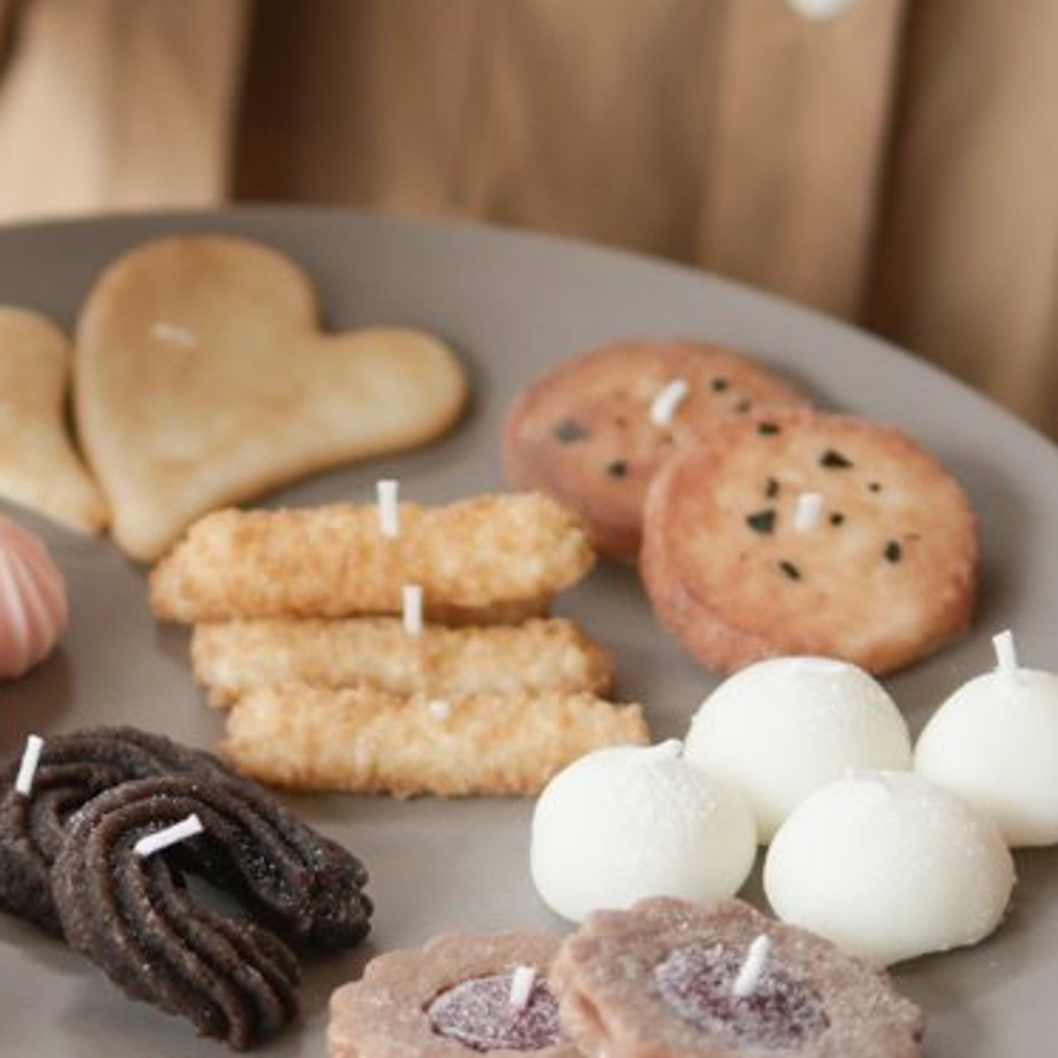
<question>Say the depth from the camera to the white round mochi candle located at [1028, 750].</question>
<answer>The z-distance from the camera to the white round mochi candle located at [1028, 750] is 50.1 centimeters.</answer>
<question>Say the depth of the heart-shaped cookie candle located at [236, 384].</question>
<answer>The z-distance from the camera to the heart-shaped cookie candle located at [236, 384] is 59.2 centimeters.</answer>
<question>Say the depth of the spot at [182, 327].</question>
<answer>The z-distance from the camera to the spot at [182, 327] is 59.9 centimeters.</answer>
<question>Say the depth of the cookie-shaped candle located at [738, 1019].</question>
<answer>The z-distance from the camera to the cookie-shaped candle located at [738, 1019] is 46.8 centimeters.</answer>
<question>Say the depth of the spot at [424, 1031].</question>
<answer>The z-distance from the camera to the spot at [424, 1031] is 47.1 centimeters.</answer>
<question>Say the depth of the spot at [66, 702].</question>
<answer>The z-distance from the camera to the spot at [66, 702] is 54.5 centimeters.</answer>
